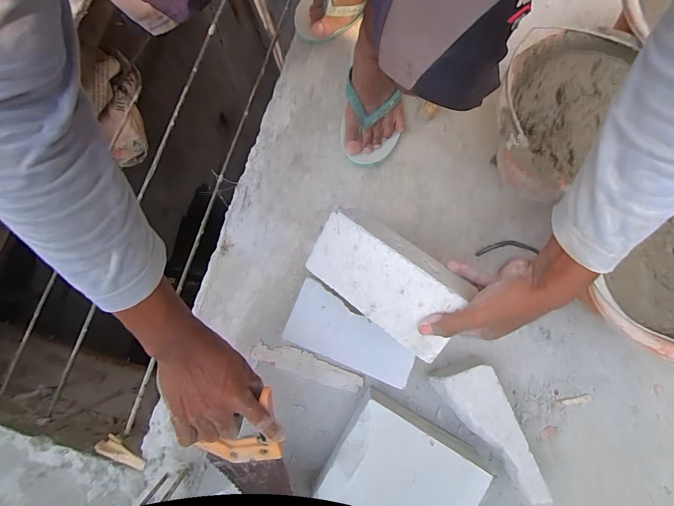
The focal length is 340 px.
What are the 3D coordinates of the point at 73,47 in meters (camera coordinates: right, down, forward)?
(-0.175, -0.137, 0.226)

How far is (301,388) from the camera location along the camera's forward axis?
577 millimetres

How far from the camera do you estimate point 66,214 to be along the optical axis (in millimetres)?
250

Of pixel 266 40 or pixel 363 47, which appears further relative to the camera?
pixel 266 40

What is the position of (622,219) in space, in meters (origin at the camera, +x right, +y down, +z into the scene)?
(0.224, -0.026, 0.266)

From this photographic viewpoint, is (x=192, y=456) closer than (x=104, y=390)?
Yes

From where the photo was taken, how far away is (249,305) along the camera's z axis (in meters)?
0.60

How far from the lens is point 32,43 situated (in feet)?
0.65

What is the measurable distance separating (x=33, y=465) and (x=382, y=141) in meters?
0.82

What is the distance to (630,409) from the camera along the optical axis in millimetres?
547

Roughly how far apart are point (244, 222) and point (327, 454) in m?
0.42

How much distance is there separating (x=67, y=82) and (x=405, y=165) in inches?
20.03

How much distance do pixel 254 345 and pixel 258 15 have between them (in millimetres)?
2442

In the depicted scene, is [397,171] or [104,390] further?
[104,390]

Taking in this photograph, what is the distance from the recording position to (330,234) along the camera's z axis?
0.43m

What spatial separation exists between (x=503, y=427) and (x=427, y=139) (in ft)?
1.61

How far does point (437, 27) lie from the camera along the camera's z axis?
0.734 ft

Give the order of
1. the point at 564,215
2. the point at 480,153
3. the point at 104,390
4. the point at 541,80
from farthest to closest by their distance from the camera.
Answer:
the point at 104,390
the point at 480,153
the point at 541,80
the point at 564,215

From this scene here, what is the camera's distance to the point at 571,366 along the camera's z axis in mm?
559

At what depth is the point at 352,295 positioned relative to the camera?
42.8cm

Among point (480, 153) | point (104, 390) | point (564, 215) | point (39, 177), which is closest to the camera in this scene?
point (39, 177)

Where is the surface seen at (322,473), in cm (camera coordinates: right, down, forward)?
(-2.3, 34.8, 53.7)

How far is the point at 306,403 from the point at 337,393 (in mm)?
55
